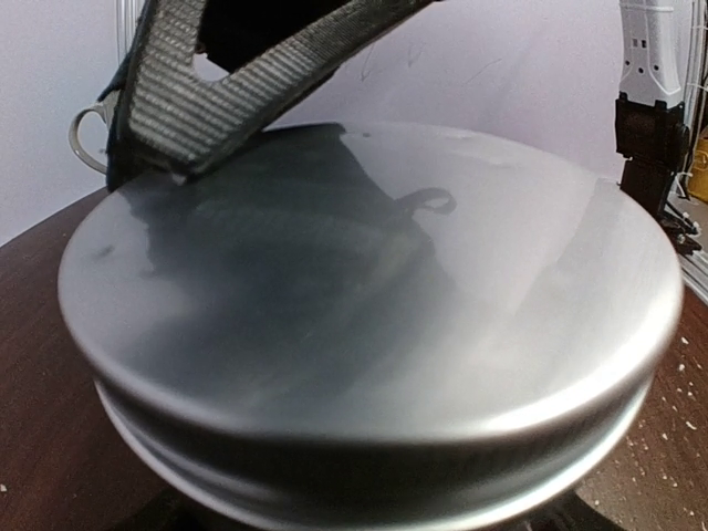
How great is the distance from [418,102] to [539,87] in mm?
203

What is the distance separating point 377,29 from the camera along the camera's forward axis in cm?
6.6

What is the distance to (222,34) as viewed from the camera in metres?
0.086

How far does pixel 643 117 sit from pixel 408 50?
35.2 centimetres

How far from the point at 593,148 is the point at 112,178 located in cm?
69.1

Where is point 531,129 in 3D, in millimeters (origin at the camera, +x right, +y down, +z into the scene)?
(277, -242, 539)

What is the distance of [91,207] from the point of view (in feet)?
1.276

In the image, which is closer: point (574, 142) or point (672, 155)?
point (672, 155)

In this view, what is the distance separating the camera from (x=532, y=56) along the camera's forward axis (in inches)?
18.91

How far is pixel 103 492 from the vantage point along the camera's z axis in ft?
0.322

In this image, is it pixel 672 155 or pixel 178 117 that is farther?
pixel 672 155

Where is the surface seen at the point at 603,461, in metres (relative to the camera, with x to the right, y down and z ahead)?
(0.096, 0.074, 0.115)

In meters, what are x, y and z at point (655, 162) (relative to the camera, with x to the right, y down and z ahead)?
(0.325, -0.128, 0.313)

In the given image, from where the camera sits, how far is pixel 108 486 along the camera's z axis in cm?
10.1

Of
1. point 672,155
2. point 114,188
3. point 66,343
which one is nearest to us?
point 114,188

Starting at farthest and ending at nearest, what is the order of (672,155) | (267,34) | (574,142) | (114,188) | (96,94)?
(574,142) → (96,94) → (672,155) → (267,34) → (114,188)

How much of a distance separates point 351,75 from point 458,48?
174 millimetres

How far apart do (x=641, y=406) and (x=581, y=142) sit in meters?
0.553

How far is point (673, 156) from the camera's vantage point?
291mm

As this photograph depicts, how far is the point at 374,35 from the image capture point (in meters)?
0.066

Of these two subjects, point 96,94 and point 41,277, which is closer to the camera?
point 41,277

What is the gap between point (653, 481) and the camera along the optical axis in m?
0.102

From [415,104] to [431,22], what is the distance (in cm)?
13.7
